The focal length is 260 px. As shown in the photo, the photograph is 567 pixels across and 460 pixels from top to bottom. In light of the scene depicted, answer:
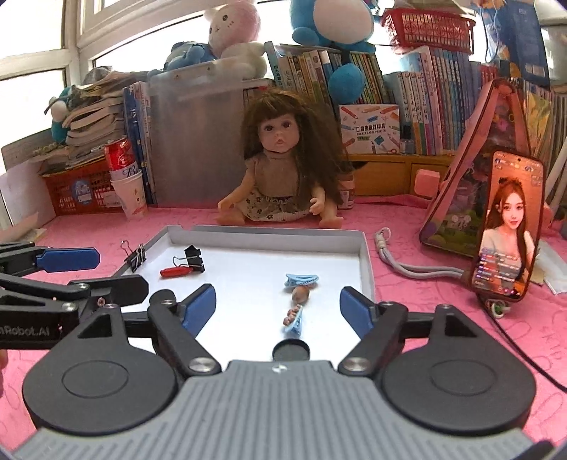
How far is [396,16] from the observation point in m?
0.381

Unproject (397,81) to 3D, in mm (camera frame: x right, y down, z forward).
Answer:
(229, -282, 424)

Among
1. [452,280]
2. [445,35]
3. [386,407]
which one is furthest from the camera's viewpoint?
[445,35]

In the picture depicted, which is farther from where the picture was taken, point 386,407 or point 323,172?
point 323,172

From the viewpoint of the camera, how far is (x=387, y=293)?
0.917ft

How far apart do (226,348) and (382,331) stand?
0.658 ft

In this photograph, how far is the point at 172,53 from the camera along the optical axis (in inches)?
20.79

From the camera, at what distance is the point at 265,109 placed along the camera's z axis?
0.382m

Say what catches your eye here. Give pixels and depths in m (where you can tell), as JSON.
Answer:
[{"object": "phone", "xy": [508, 226]}, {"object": "black round disc", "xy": [291, 350], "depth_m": 0.220}, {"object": "blue hair clip", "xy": [301, 279], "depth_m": 0.297}, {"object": "black binder clip", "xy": [194, 258], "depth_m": 0.332}]

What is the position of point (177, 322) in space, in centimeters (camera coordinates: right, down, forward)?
(-3.2, 3.0, 7.4)

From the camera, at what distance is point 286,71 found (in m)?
0.491

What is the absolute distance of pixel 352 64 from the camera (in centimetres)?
42.8

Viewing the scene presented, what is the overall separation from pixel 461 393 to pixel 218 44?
0.690 m

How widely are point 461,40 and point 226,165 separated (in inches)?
23.65

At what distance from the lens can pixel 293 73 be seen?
19.44 inches

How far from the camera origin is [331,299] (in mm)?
280

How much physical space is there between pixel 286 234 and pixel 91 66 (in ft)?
3.220

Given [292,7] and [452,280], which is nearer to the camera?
[452,280]
